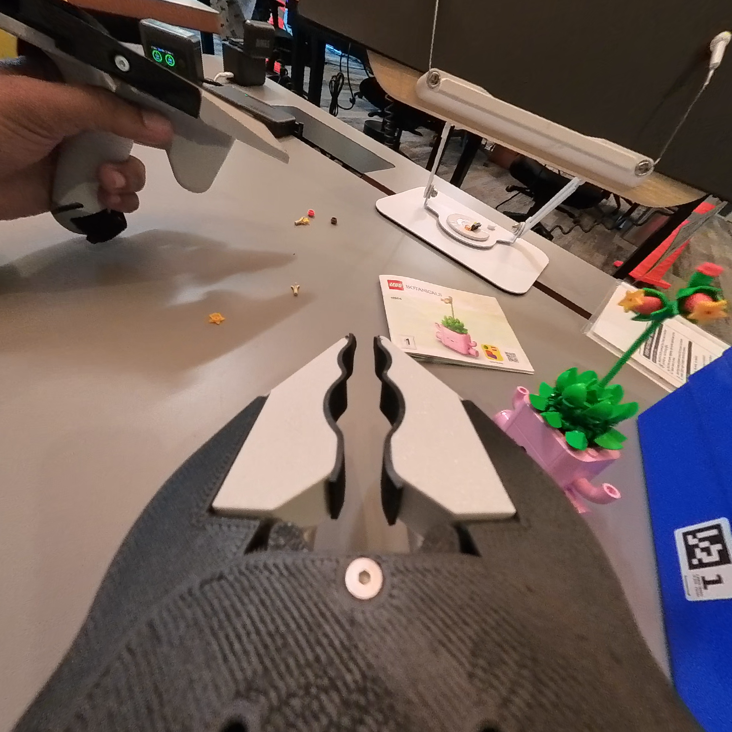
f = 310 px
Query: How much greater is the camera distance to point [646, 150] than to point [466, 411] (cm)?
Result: 16.8 centimeters
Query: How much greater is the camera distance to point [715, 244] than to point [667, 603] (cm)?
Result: 356.0 centimeters
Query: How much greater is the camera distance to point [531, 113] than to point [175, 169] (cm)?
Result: 5.7 centimeters
